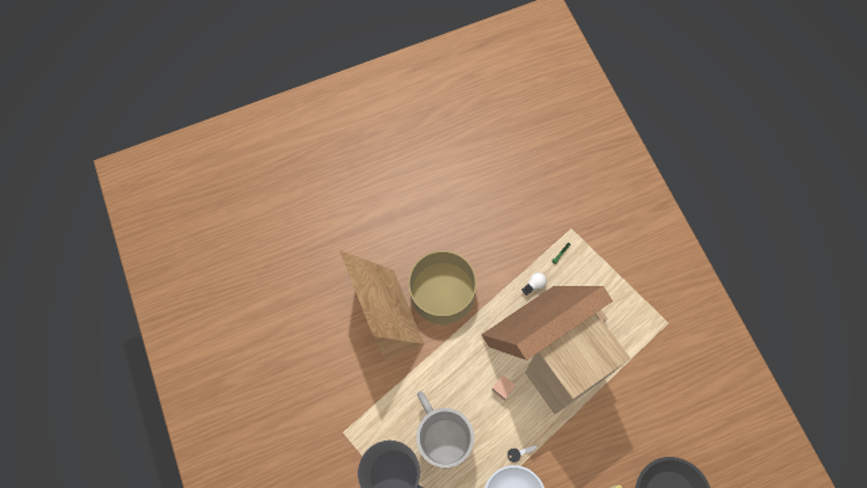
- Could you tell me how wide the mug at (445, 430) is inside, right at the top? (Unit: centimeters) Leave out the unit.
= 7
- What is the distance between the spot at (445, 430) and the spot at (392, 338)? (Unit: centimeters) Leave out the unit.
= 18
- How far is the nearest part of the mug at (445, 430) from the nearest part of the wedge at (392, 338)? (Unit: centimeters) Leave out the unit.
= 7
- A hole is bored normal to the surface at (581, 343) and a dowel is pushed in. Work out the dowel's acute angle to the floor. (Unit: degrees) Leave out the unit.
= 90
